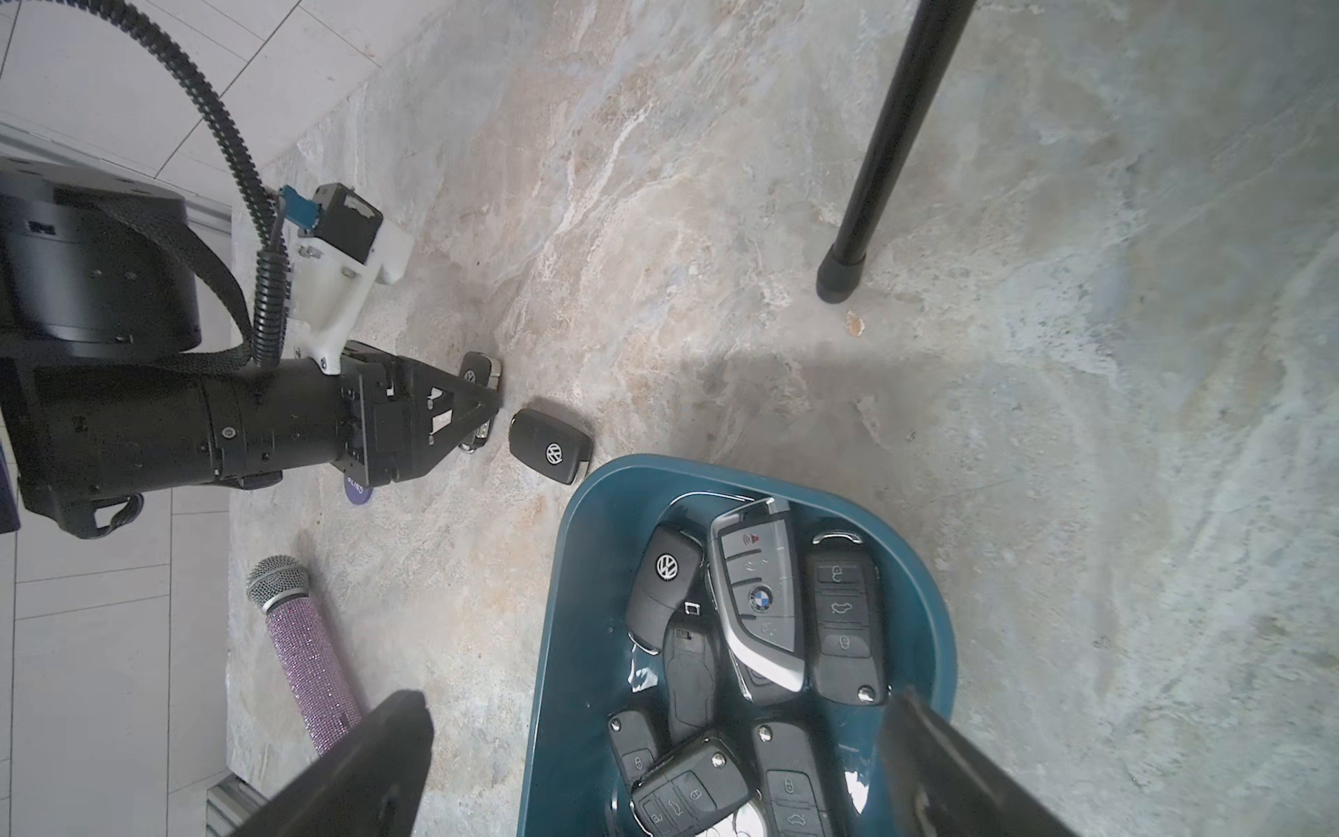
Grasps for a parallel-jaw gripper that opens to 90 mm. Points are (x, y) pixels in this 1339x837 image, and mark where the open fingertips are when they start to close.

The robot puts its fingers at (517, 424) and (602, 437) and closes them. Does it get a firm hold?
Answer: No

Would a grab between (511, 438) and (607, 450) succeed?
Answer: No

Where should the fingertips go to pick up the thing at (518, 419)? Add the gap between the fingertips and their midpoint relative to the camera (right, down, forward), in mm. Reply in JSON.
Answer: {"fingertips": [[545, 485], [565, 401]], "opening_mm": 56, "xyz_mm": [-64, 1, 321]}

